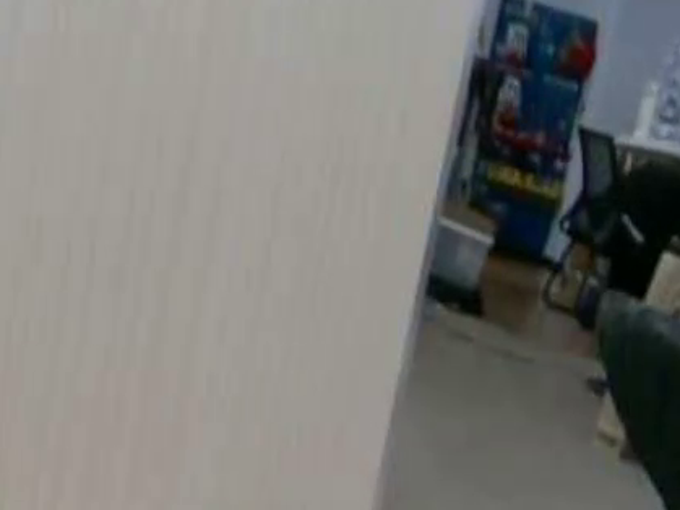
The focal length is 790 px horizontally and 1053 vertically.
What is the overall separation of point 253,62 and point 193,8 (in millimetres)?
88

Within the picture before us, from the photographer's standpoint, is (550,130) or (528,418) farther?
(550,130)

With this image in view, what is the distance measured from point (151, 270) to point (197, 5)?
0.252m

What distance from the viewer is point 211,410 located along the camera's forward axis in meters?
1.018

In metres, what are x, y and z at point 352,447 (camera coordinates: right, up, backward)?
(0.015, -0.188, -1.041)

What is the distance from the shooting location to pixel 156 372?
1.006 m

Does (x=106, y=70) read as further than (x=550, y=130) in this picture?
No

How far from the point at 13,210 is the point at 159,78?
0.742ft

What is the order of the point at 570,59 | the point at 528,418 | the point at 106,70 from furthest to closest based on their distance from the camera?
the point at 570,59 → the point at 528,418 → the point at 106,70

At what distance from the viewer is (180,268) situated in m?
0.998

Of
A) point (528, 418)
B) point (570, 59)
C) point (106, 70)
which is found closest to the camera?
point (106, 70)

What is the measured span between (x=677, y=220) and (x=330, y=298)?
3.577 meters

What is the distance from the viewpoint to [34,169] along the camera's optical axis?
968mm

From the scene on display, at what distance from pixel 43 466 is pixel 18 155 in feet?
1.020

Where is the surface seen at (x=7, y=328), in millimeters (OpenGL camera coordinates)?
(-433, -71, -982)

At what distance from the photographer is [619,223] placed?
4.634m

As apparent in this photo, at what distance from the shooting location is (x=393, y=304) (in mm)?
1030

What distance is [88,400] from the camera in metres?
1.001

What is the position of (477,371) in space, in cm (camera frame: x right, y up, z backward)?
(46.2, -30.3, -283.0)

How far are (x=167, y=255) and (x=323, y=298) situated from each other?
202 millimetres

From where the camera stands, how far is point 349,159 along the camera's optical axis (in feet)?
3.308

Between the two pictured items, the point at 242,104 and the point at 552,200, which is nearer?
the point at 242,104

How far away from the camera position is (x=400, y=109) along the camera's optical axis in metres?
1.009
